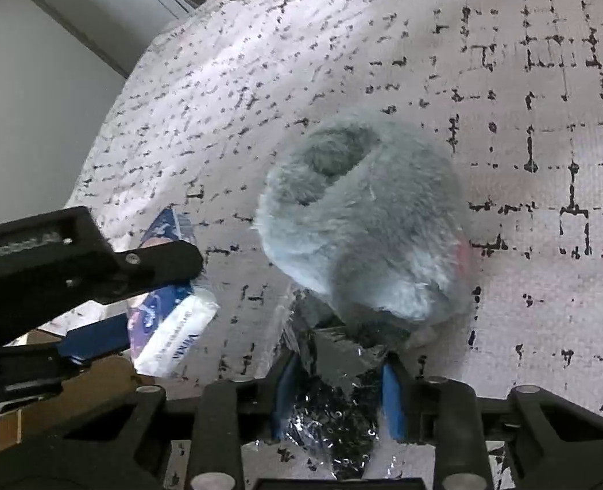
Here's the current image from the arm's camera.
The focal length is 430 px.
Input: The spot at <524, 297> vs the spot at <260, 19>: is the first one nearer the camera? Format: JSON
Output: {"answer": true}
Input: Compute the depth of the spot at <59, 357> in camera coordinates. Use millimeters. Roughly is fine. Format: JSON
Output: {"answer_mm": 184}
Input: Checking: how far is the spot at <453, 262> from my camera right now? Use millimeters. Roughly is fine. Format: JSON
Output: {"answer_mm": 140}
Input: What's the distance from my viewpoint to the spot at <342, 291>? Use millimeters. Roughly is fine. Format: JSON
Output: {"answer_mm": 149}
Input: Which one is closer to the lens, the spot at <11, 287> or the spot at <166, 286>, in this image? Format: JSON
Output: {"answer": "spot at <11, 287>"}
